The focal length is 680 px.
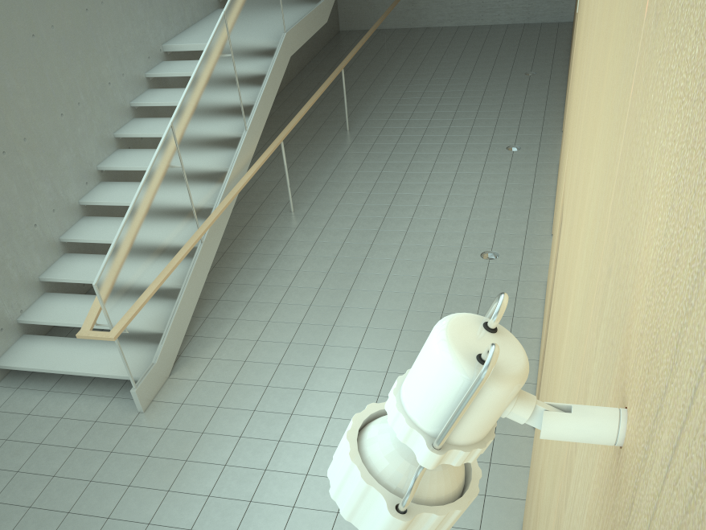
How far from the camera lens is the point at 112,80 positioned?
8.20m

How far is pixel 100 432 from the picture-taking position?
5418 millimetres

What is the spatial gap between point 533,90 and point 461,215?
4396 mm

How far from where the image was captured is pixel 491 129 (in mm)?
10579

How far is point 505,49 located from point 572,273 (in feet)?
43.1

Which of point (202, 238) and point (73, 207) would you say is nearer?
point (202, 238)

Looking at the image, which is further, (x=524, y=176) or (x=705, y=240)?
(x=524, y=176)

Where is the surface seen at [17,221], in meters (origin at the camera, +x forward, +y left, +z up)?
(6.60, 3.03, 0.36)

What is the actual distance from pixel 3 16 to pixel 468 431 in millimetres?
7234

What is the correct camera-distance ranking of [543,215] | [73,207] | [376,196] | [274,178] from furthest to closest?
[274,178]
[376,196]
[543,215]
[73,207]

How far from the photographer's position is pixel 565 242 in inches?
93.0

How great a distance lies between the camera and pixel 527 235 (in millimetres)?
7717

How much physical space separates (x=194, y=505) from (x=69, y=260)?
3393 millimetres

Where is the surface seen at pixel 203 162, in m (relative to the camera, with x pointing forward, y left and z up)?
(6.80, 1.36, 0.88)

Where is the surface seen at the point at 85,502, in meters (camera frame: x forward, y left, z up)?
(4.72, 1.96, -1.67)

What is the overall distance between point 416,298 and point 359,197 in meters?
2.50

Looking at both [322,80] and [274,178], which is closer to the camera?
[274,178]

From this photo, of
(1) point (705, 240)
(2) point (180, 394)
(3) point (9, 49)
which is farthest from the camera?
(3) point (9, 49)

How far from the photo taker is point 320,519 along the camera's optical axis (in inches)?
173

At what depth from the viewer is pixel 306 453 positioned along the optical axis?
4984 millimetres

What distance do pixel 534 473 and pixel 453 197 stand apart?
20.2 ft

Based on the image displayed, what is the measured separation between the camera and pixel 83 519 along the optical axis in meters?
4.56

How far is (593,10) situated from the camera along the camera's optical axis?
7.93 ft
